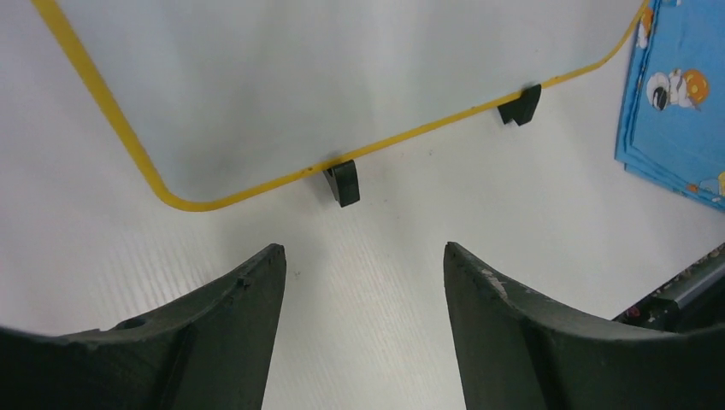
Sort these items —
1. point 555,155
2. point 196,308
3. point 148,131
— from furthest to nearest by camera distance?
point 555,155 → point 148,131 → point 196,308

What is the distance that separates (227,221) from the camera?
0.222 m

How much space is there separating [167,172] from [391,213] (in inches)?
5.58

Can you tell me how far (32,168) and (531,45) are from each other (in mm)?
296

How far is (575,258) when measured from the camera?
0.999ft

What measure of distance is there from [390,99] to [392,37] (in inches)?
1.40

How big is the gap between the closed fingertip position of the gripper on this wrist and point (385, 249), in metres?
0.104

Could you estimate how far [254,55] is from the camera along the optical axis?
148 millimetres

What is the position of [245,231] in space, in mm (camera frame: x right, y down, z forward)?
(-75, 16, 225)

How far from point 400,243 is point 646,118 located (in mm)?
270

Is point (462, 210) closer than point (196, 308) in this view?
No

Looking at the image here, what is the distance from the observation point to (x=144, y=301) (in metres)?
0.204

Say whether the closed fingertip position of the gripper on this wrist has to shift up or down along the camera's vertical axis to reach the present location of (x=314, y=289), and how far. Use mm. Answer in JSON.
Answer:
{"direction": "down", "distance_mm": 34}

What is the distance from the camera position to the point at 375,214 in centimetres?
25.2

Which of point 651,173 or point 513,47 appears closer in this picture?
point 513,47

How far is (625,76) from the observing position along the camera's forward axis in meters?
0.345

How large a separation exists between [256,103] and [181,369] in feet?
0.408

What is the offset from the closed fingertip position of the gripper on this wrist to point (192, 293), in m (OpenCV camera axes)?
(-0.043, 0.004, -0.054)

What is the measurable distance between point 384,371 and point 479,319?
0.537ft

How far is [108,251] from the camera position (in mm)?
201

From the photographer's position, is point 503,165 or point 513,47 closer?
point 513,47

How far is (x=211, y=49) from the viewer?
138 mm

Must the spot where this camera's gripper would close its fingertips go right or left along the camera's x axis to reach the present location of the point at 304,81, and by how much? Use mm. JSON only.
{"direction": "left", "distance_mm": 27}

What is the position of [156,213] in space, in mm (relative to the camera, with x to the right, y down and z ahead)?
(-122, 4, 210)

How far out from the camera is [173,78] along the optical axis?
13.8cm

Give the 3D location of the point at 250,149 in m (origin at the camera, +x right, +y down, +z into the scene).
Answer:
(-0.057, -0.028, 0.179)

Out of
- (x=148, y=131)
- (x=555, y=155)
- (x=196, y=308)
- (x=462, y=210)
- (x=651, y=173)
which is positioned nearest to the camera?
(x=196, y=308)
